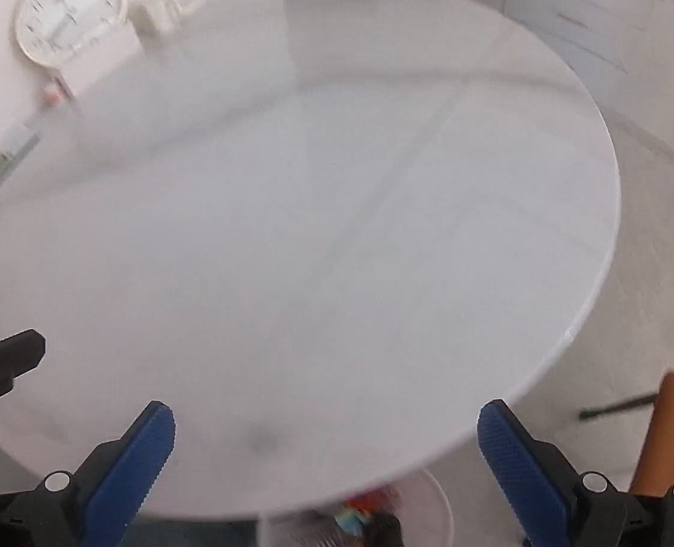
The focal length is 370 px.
### Out of point x=325, y=24 and point x=597, y=73, which is closer in?
Point x=325, y=24, it seems.

### Out of point x=284, y=164 and point x=412, y=313, which is closer in?
Point x=412, y=313, it seems.

### Out of point x=115, y=305 and point x=131, y=118, which is closer in?
Point x=115, y=305, it seems.

